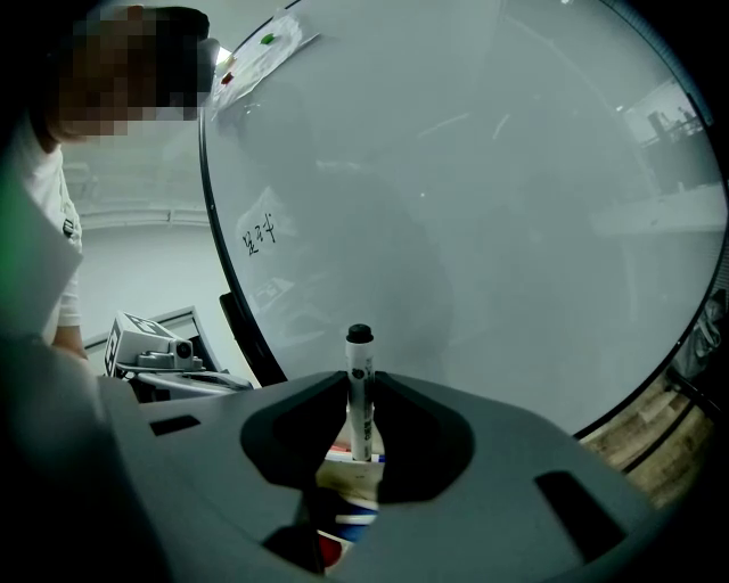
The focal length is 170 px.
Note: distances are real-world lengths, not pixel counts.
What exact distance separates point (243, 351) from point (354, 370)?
15.6 centimetres

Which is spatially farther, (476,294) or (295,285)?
(295,285)

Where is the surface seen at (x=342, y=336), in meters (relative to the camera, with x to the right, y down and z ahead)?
(-0.018, 0.038, 0.136)

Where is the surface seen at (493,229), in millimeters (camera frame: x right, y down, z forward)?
(79, -37, 88)

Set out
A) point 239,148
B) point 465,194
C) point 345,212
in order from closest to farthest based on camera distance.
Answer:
point 465,194, point 345,212, point 239,148

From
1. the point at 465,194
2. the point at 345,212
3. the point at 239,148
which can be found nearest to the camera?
the point at 465,194

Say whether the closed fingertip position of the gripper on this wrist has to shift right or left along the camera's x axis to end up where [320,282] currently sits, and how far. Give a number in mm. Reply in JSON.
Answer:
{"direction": "left", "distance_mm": 27}

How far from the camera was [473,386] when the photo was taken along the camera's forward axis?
109 millimetres

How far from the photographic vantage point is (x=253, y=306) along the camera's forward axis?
167mm

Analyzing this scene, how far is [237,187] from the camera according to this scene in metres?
0.15

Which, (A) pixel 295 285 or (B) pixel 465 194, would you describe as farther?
(A) pixel 295 285

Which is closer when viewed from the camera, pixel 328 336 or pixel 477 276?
pixel 477 276

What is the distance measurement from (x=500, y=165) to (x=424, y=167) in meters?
0.05

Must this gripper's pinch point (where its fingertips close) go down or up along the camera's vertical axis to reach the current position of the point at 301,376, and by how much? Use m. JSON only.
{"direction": "down", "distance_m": 0.037}

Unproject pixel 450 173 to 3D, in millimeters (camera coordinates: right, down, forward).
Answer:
(54, -73, 89)

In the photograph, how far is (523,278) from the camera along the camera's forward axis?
0.09 m

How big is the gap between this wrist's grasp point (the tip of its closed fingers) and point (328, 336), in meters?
0.04

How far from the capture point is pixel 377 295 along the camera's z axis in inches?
4.72

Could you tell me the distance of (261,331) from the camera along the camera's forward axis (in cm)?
16.9

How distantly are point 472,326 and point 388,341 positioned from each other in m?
0.06

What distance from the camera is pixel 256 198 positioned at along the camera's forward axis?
0.14 m

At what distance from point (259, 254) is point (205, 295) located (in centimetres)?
230.5

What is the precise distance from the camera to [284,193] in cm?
12.9

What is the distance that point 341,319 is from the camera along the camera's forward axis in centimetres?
13.3

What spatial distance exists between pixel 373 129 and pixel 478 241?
4.22 inches

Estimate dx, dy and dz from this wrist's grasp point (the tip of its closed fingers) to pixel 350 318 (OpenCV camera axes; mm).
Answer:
(-4, -31, 24)

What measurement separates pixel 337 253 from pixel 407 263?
0.05 m
